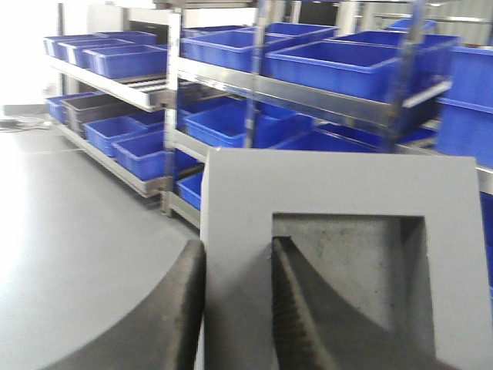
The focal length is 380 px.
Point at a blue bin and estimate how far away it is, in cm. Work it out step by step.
Pixel: (106, 127)
Endpoints: (92, 145), (129, 118)
Span in pixels = √((129 − 92)² + (145 − 118)²) = 46 px
Real span ≈ 35.9 cm
Depth = focal length × real span / span in pixels = 380 × 35.9 / 46 = 296.6 cm
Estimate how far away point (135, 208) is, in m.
2.487
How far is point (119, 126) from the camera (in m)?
3.020
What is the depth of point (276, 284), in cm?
10.7
